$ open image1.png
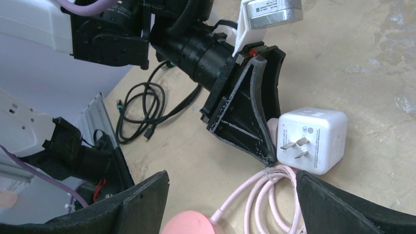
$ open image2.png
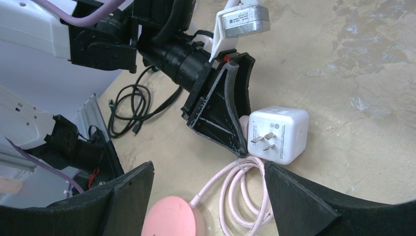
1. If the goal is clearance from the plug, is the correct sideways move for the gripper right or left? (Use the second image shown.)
left
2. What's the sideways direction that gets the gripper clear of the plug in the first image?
left
